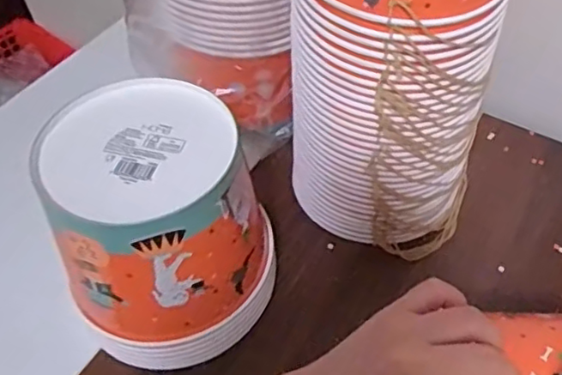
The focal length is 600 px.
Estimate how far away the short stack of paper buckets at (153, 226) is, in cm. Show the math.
Opposite edges: (110, 85), (207, 361)
Real size ~ 22.7 cm
Size in the image = sqrt((207 - 110)**2 + (361 - 85)**2) = 293 px
Depth = focal length * real size / size in the image = 600 * 22.7 / 293 = 46.5 cm
